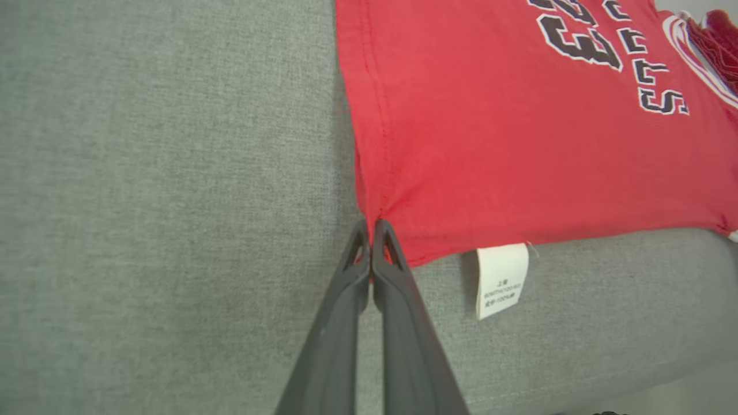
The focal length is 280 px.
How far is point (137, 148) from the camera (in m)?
0.095
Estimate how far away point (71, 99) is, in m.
0.093
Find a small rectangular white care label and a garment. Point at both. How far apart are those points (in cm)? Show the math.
Small rectangular white care label: at (503, 260), depth: about 11.5 cm
Garment: at (546, 130), depth: about 14.9 cm
Offset in the image plane: about 7.4 cm
Depth offset = 14.9 - 11.5 = 3.4 cm
Distance = sqrt(offset in the image plane^2 + depth offset^2) = sqrt(7.4^2 + 3.4^2) = 8.1 cm
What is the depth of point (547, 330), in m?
0.123
